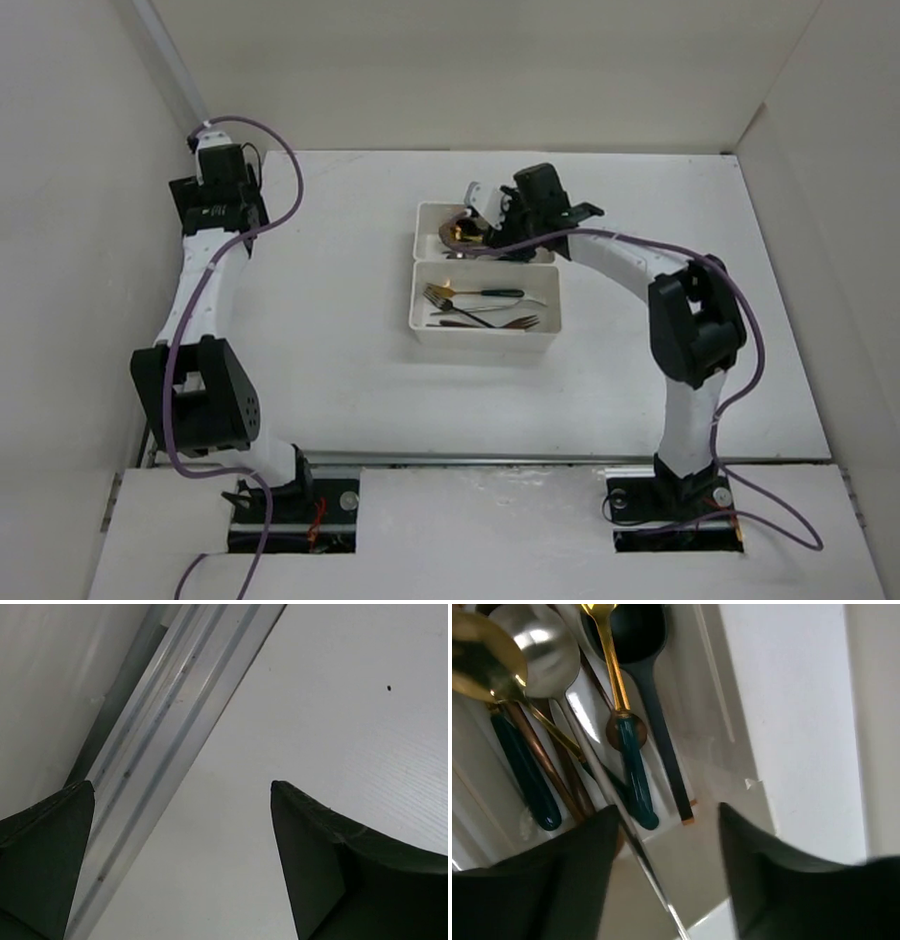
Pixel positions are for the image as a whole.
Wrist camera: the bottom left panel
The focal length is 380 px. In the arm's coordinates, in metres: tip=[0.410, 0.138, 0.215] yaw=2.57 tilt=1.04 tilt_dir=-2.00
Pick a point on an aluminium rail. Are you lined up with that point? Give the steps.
Aluminium rail: at (191, 685)
Where the gripper would land, going straight down: (239, 794)
Gap right in the image ~ -0.048 m
Gap up in the image ~ 0.110 m
Image right, in the arm's axes = (cos(yaw), sin(yaw)) = (cos(2.57), sin(2.57)) = (-0.841, 0.541)
Image up, in the arm's axes = (-sin(yaw), cos(yaw)) = (-0.541, -0.841)
Move = gap right * image right + gap up * image up = -0.048 * (-0.841, 0.541) + 0.110 * (-0.541, -0.841) = (-0.019, -0.118) m
Goal = tip + move = (0.410, 0.138) + (-0.019, -0.118) = (0.391, 0.020) m
Length of the move = sqrt((-0.019)**2 + (-0.118)**2) = 0.120 m
Lined up (within 0.02 m)? 0.120 >= 0.02, so no
